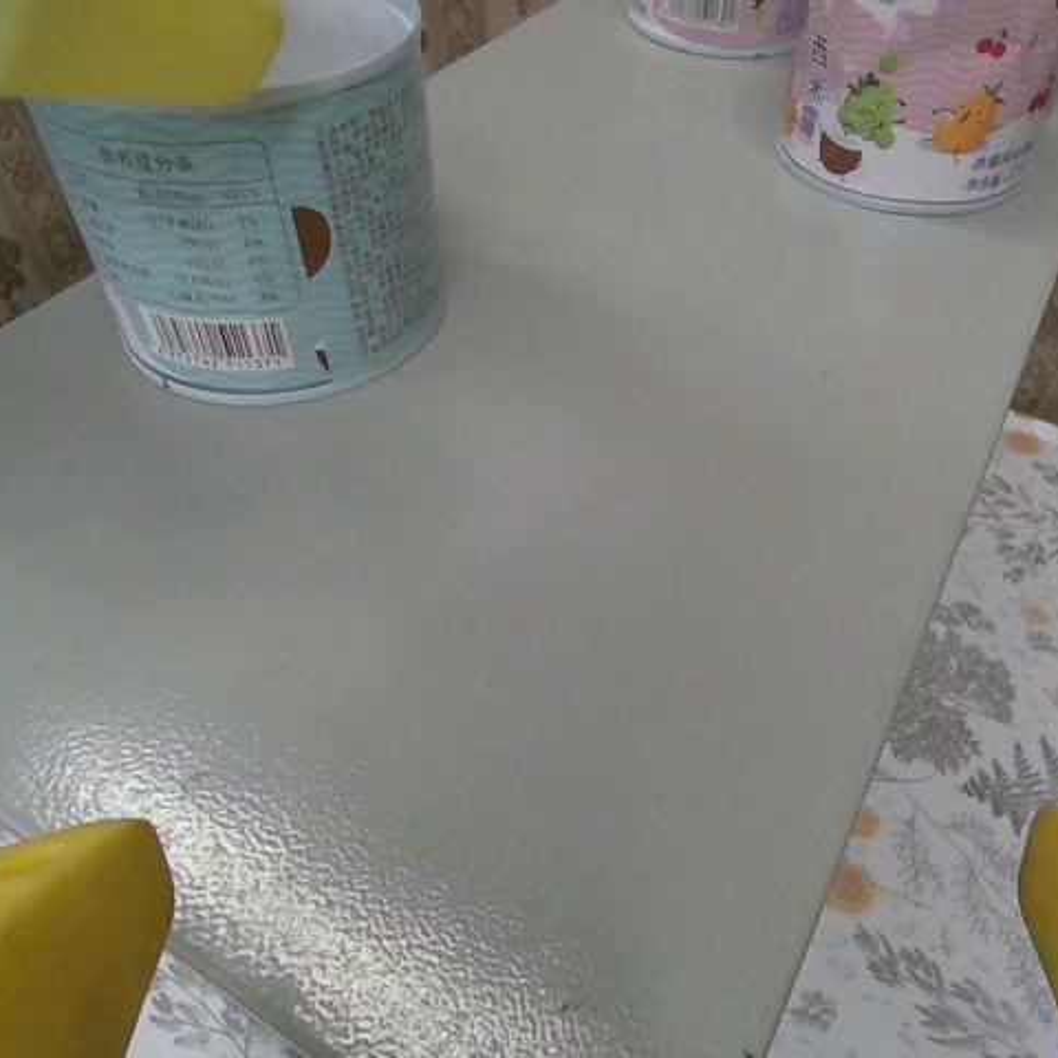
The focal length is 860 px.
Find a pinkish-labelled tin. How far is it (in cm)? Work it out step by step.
Position in the image: (933, 111)
Opposite edges: (785, 106), (1052, 106)
Size in pixels = 1052 - 785 = 267 px
Real size ≈ 6.9 cm
Depth = focal length * real size / size in pixels = 860 * 6.9 / 267 = 22.2 cm
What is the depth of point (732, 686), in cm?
13.7
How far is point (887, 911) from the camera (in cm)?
44.8
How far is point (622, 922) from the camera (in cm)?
11.3
